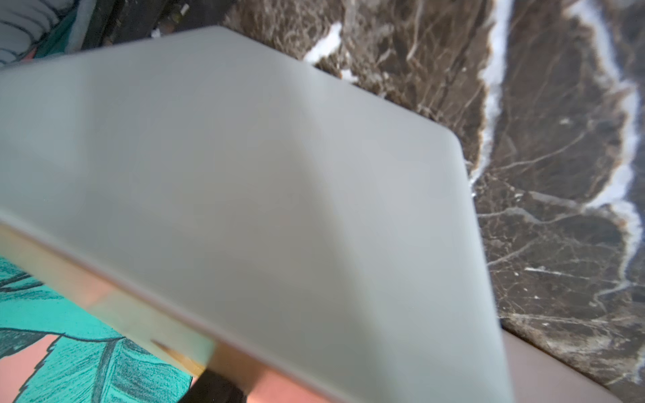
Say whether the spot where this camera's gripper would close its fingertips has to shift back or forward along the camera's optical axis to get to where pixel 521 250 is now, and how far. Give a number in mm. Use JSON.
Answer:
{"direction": "forward", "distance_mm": 22}

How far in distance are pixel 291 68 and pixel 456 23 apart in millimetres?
61

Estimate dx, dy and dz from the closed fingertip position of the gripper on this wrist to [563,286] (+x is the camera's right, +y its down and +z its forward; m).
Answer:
(0.131, -0.011, 0.026)

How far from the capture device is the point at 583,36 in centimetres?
6.6

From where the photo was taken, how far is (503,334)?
154mm

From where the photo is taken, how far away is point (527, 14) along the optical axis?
68 mm

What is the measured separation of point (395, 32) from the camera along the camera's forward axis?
82 millimetres

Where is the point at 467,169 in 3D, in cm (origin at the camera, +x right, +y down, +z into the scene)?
(6.7, -1.6, 10.2)

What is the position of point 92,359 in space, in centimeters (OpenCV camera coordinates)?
(-20.7, 12.9, 20.5)

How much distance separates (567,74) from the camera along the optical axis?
2.83 inches

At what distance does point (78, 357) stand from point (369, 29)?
0.317 m

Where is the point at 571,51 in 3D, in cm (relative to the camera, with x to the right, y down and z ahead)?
(7.7, -4.4, 6.9)

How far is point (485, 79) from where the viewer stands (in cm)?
8.0

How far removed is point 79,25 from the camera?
0.505ft

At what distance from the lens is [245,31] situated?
101 mm

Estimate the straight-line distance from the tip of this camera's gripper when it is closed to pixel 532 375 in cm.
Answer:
16.0

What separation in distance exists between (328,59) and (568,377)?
9.53 inches

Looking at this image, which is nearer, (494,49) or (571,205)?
(494,49)

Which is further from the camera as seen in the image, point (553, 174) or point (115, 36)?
point (115, 36)

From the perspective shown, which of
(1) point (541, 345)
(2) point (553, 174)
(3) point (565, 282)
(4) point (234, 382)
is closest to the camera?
(4) point (234, 382)

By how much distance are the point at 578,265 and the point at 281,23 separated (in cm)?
17.3

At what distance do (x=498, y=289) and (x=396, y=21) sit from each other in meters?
0.149

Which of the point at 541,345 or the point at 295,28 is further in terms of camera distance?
the point at 541,345

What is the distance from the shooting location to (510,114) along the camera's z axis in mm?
84

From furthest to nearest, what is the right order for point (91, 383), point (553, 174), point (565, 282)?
1. point (91, 383)
2. point (565, 282)
3. point (553, 174)

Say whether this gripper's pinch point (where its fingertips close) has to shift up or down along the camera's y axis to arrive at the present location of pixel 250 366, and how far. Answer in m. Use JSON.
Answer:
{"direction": "up", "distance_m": 0.017}
